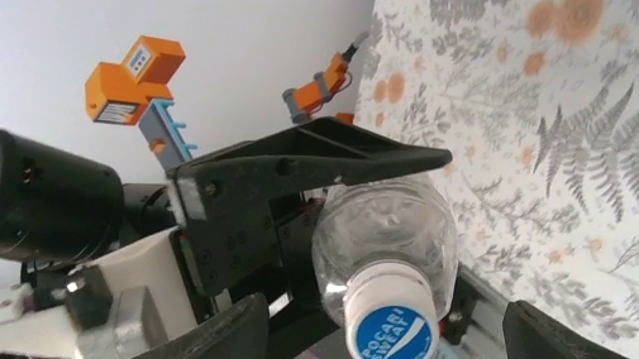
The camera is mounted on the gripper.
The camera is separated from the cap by 6.0 in.
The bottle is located 1.7 in from the end effector's fingertips.
